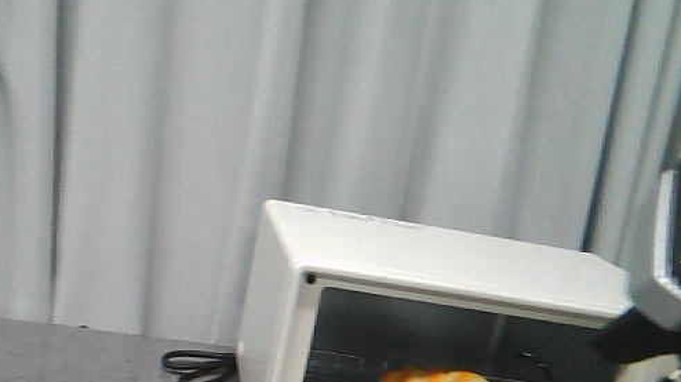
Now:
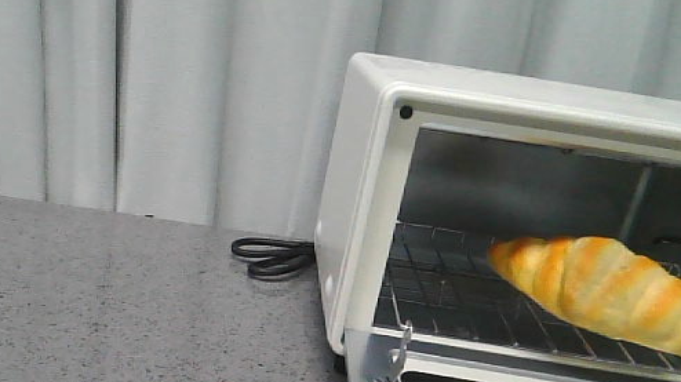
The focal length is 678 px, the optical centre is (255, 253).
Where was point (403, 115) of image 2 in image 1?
[309, 281]
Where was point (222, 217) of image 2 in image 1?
[153, 325]
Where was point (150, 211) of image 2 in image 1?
[85, 321]
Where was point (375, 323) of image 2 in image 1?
out of view
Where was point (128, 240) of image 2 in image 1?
[67, 355]
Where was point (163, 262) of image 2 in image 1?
[100, 378]
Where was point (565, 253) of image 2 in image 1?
out of view
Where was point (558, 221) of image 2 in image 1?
[442, 335]
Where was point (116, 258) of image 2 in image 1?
[56, 376]
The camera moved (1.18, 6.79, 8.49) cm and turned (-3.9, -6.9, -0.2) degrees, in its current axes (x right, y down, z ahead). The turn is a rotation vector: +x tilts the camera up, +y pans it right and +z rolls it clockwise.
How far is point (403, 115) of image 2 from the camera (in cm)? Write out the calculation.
In image 1: (309, 281)
Lens distortion: small
Corrected for the turn = (309, 281) rotated by (3.9, 6.9, 0.2) degrees = (392, 235)
Shift in y = 235 - 115 = 120 px
Pixels from centre = 235 - 253 = -18 px
Depth = (focal length * move down - pixels from centre * move ahead) / shift = (678 * 6.79 - (-18) * 8.49) / 120 = (4603.62 - (-152.82)) / 120 = 4756.44 / 120 = 39.6 cm
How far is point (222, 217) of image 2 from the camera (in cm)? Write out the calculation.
In image 1: (153, 325)
Lens distortion: small
Corrected for the turn = (153, 325) rotated by (3.9, 6.9, 0.2) degrees = (236, 278)
Shift in y = 278 - 217 = 61 px
Pixels from centre = 278 - 253 = 25 px
Depth = (focal length * move down - pixels from centre * move ahead) / shift = (678 * 6.79 - 25 * 8.49) / 61 = (4603.62 - 212.25) / 61 = 4391.37 / 61 = 72.0 cm
